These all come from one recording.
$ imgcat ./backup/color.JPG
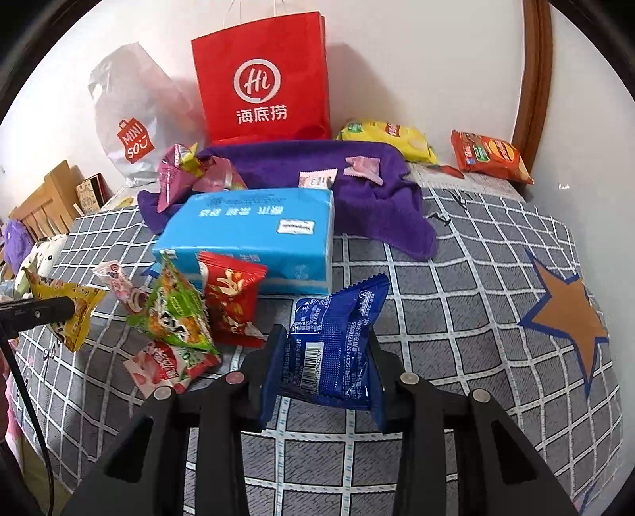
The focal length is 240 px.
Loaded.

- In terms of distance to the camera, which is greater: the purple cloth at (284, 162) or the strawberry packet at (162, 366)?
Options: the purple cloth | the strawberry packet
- the purple cloth
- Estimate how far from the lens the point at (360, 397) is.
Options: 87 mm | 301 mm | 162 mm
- 87 mm
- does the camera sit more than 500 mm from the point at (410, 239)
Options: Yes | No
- No
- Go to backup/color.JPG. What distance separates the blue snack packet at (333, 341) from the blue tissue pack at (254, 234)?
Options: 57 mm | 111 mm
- 111 mm
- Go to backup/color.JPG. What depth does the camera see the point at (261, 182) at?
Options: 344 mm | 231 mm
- 344 mm
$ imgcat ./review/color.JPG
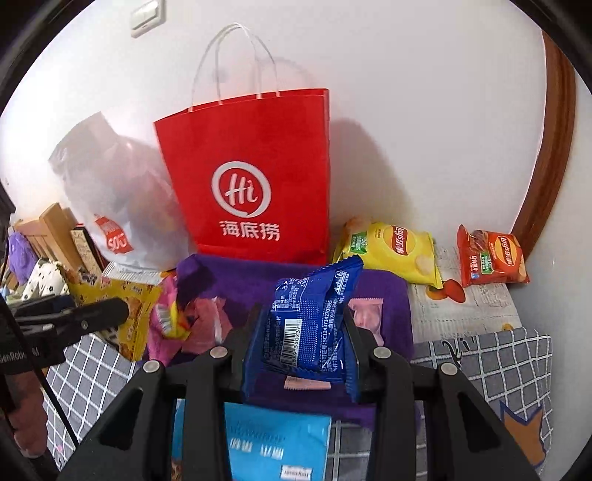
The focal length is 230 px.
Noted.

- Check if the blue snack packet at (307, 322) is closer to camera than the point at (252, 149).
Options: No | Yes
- Yes
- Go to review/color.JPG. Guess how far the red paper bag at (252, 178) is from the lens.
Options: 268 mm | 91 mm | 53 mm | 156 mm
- 268 mm
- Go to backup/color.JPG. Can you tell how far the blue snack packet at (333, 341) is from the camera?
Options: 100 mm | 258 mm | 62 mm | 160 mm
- 100 mm
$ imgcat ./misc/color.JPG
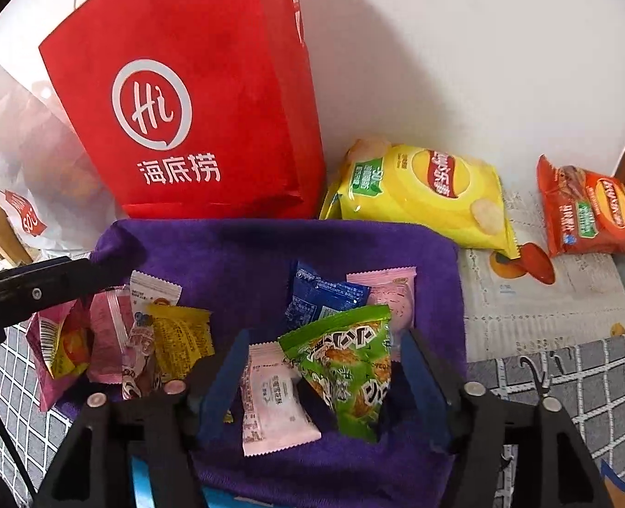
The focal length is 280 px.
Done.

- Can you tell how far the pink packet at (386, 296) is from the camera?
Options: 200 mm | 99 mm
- 200 mm
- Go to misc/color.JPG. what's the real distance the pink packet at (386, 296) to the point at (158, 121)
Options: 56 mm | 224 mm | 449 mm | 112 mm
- 224 mm
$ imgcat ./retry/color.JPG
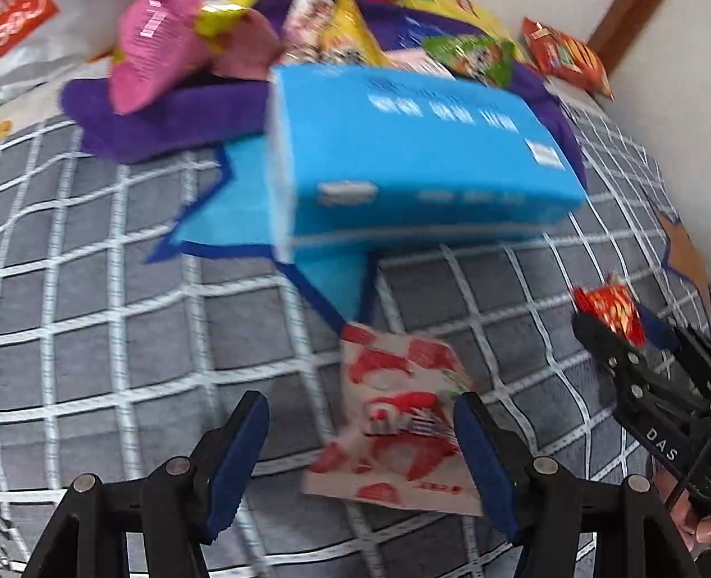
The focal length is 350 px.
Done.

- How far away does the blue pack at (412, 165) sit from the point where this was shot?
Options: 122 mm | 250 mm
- 122 mm
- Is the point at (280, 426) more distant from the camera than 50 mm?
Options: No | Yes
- Yes
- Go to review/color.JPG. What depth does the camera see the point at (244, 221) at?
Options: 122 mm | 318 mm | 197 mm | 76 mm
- 318 mm
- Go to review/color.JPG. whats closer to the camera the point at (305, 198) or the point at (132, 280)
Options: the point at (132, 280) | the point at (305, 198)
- the point at (305, 198)
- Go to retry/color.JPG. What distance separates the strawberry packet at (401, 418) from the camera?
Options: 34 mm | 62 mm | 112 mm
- 112 mm
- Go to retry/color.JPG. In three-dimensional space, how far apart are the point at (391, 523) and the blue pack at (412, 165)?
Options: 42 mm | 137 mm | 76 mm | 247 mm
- 137 mm
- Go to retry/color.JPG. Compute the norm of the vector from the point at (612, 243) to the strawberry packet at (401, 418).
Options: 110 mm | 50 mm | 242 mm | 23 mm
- 242 mm
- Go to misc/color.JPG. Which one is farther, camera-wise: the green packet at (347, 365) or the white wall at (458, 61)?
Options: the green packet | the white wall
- the white wall
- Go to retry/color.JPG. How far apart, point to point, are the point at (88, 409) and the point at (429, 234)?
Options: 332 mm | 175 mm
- 175 mm
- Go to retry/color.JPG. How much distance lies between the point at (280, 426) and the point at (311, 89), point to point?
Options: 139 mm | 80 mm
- 139 mm
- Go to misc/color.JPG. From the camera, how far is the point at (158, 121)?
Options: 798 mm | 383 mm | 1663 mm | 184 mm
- 184 mm
